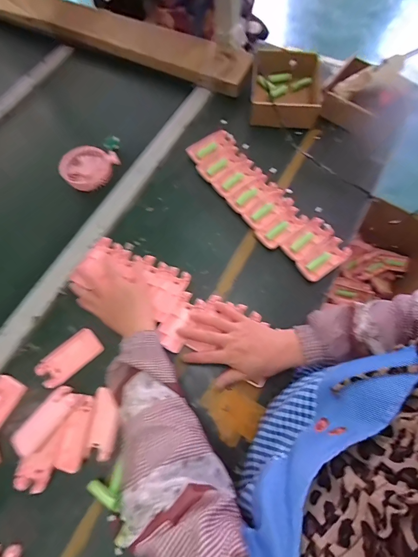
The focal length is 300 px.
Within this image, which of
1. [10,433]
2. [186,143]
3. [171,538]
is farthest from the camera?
[186,143]

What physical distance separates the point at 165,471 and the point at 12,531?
0.28 m

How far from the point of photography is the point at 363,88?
0.61 m

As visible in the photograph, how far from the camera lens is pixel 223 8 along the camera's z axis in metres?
0.61

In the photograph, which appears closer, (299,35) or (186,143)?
(186,143)

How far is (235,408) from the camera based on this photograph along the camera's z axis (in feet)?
1.47

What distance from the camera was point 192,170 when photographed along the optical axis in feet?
1.96

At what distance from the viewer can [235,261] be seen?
536 millimetres

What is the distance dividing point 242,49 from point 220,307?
1.829 feet

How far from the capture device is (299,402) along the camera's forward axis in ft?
1.14

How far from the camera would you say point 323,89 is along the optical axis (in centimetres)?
59.9

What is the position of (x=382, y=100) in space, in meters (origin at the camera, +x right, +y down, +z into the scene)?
(0.358, -0.369, 0.618)

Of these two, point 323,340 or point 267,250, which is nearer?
point 323,340

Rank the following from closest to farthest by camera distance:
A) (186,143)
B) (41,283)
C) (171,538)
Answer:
(171,538)
(41,283)
(186,143)

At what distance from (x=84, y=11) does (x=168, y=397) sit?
91.4cm

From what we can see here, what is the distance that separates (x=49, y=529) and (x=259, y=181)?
0.64 m

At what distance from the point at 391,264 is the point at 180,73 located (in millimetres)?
696

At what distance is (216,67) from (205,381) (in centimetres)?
64.1

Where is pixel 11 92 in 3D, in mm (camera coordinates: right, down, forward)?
(-459, -433, 696)

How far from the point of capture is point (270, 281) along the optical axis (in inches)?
21.01

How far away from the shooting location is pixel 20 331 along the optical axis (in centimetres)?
48.4

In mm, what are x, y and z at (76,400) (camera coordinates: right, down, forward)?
(-192, 177, 433)

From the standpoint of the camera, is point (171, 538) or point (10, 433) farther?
point (10, 433)
